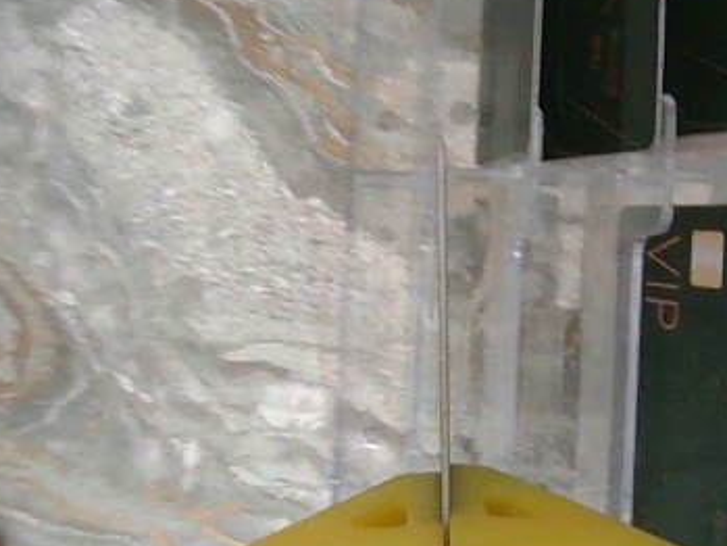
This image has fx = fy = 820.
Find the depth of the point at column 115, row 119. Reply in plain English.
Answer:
Roughly 27.0 cm.
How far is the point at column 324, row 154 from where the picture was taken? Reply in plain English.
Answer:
It's about 25.9 cm away.
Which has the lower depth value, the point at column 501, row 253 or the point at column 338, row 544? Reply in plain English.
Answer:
I'd say the point at column 338, row 544.
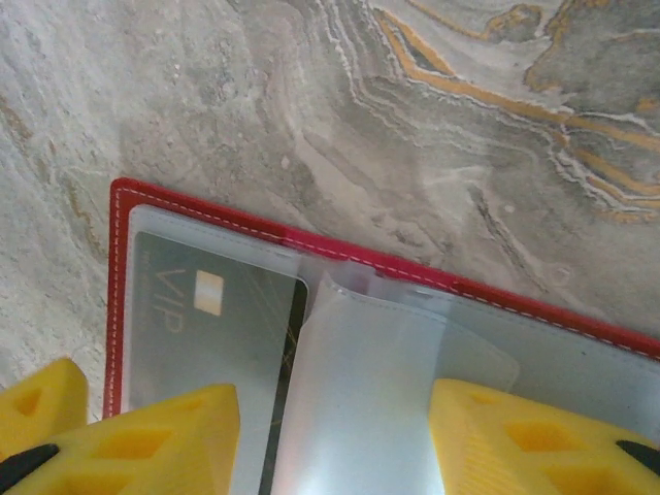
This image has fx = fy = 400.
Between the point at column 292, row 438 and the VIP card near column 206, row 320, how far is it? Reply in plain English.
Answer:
approx 3.8 cm
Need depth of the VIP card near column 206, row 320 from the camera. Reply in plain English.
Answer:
Approximately 10.8 cm.
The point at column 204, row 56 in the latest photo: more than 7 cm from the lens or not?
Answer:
yes
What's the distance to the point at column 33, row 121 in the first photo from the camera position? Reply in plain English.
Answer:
I'd estimate 27.5 cm.
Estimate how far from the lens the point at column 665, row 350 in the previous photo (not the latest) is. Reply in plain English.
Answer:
Around 16.7 cm.
